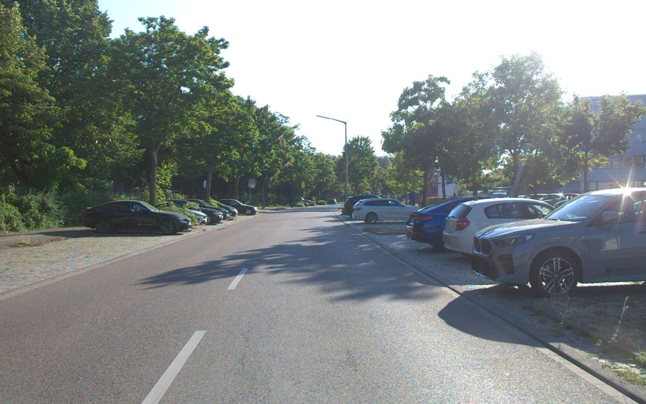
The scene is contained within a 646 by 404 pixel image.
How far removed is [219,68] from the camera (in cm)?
3057

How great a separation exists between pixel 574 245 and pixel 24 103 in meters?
29.0

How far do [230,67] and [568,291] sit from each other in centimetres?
2617

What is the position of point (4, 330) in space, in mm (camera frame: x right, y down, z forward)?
(-3958, 1516, 7226)

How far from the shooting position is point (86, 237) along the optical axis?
24.6 meters

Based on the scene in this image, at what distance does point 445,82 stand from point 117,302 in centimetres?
2046

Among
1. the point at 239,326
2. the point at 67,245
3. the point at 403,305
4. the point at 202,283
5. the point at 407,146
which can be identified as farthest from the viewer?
the point at 407,146

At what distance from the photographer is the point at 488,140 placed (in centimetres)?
2848

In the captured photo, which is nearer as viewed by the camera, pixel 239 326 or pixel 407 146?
pixel 239 326

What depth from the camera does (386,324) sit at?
7.19m

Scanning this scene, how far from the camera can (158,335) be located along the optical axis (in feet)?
21.5

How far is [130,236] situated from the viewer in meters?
25.5

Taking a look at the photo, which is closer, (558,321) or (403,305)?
(558,321)

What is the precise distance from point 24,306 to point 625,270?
9.09 meters

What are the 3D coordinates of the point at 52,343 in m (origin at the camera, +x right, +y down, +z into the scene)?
(-2.93, 1.46, 6.30)

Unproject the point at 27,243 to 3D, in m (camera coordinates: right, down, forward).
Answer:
(-10.70, 1.43, 21.06)

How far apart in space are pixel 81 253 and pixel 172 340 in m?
12.4

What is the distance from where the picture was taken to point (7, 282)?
11423mm

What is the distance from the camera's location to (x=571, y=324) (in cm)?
676

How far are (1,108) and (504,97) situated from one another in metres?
23.1

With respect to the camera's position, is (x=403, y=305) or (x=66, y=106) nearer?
(x=403, y=305)

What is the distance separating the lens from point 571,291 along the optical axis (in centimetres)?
851

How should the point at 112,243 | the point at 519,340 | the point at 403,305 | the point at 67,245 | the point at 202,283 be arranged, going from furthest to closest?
the point at 112,243, the point at 67,245, the point at 202,283, the point at 403,305, the point at 519,340
